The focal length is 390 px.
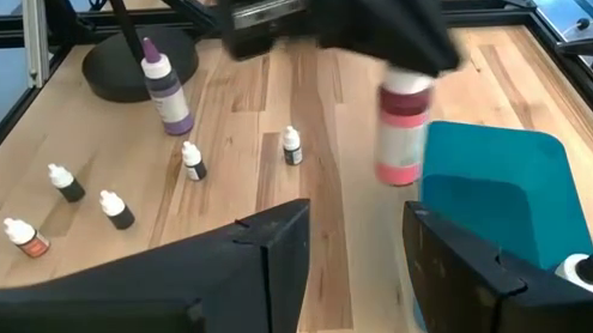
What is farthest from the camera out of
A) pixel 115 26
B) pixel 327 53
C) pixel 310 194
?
pixel 115 26

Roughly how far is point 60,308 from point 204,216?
0.366 m

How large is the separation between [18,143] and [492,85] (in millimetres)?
600

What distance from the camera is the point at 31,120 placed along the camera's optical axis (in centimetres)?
51.6

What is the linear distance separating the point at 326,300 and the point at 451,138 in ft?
0.632

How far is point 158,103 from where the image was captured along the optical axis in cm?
44.6

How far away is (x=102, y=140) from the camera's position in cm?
48.2

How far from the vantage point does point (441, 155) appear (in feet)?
1.260

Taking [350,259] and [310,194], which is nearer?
[350,259]

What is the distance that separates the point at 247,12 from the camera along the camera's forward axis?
0.202m

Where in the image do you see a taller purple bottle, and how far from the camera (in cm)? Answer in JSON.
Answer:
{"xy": [168, 89], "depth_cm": 43.1}

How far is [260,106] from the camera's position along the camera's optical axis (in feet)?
1.652

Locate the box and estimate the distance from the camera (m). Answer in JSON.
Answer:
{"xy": [497, 192], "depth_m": 0.382}

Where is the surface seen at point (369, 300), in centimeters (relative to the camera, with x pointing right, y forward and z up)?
(6.1, 32.4, -11.1)

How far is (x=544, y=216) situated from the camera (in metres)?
0.349

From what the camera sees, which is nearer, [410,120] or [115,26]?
[410,120]

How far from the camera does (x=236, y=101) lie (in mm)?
512

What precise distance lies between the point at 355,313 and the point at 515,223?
0.583 feet

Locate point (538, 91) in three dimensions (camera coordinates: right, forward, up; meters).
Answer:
(0.315, 0.479, 0.097)
